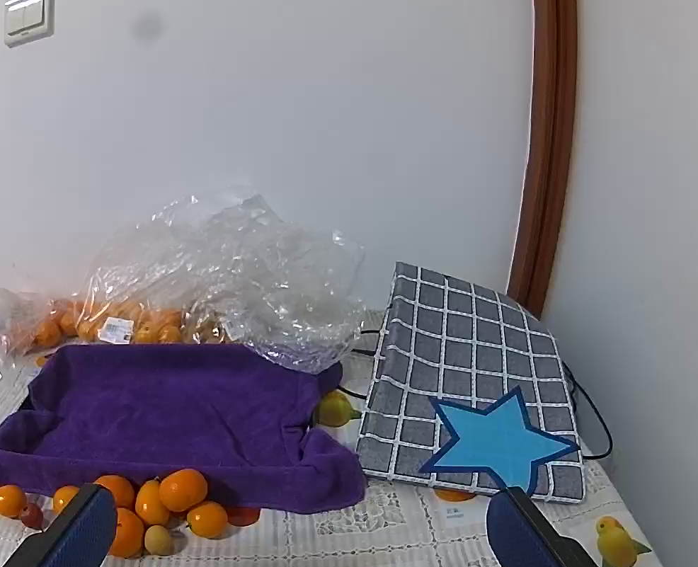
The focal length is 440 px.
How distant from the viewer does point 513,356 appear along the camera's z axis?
515 millimetres

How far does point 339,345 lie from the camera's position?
501 millimetres

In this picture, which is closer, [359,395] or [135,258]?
[359,395]

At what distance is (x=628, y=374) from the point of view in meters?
0.490

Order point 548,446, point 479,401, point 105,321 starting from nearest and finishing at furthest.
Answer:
point 548,446 → point 479,401 → point 105,321

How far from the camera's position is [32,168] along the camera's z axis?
21.59 inches

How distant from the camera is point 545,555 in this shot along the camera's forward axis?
7.1 centimetres

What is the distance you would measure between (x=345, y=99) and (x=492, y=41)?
0.859 ft

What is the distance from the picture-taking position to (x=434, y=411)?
44.9cm

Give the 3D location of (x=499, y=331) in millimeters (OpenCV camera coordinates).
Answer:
(197, 57, 544)

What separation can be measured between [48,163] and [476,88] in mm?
673

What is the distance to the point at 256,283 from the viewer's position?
564 millimetres

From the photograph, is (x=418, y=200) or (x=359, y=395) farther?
(x=418, y=200)

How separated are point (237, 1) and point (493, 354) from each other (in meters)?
0.596

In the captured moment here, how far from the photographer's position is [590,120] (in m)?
0.559

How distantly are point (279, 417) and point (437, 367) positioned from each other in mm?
193

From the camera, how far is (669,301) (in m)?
0.427

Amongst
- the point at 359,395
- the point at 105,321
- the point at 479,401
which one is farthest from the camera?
the point at 105,321

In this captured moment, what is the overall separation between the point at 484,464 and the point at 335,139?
0.481 metres

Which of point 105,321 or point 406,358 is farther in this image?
point 105,321

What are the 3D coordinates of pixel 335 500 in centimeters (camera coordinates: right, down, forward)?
(-0.9, 18.7, 34.5)

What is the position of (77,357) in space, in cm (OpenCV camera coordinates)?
(-34.7, 8.3, 47.7)

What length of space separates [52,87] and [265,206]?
0.398m
